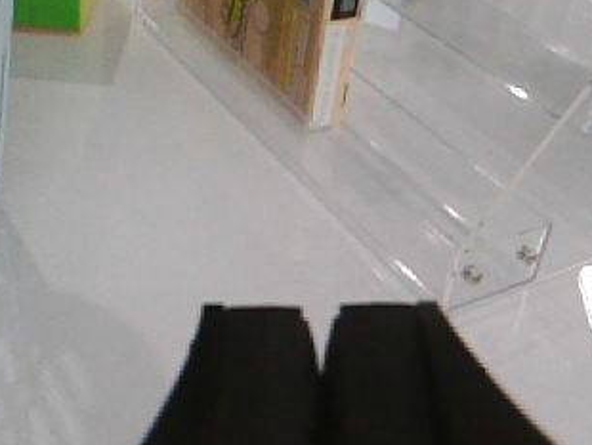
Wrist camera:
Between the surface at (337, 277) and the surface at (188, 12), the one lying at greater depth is the surface at (188, 12).
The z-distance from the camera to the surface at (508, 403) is 0.091 m.
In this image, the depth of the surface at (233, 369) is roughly 0.100 m.
